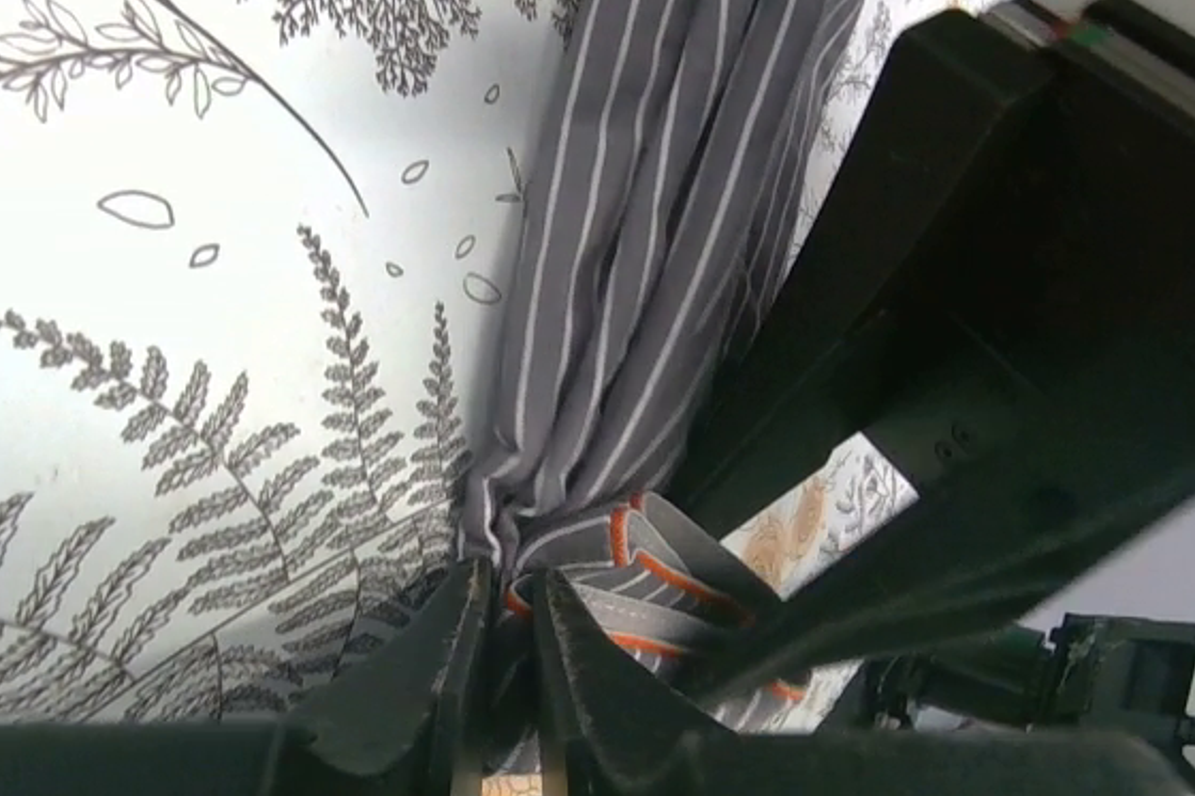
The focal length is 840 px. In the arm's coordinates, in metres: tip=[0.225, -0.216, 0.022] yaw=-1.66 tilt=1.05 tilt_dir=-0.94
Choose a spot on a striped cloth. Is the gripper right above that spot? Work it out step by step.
Striped cloth: pixel (700, 62)
Spot straight below the gripper: (509, 582)
Gap right in the picture ≈ 0.025 m
Gap up in the picture ≈ 0.087 m
Picture right, in the arm's axes = (cos(yaw), sin(yaw)) = (cos(-1.66), sin(-1.66)) = (-0.089, -0.996)
Picture up, in the arm's axes = (-sin(yaw), cos(yaw)) = (0.996, -0.089)
Move = gap right · picture right + gap up · picture up = 0.025 · (-0.089, -0.996) + 0.087 · (0.996, -0.089) = (0.084, -0.033) m
Target = tip + move = (0.225, -0.216) + (0.084, -0.033) = (0.309, -0.249) m
Length of the move = √(0.084² + (-0.033)²) = 0.090 m
Lined up (within 0.02 m)? 0.090 ≥ 0.02, so no
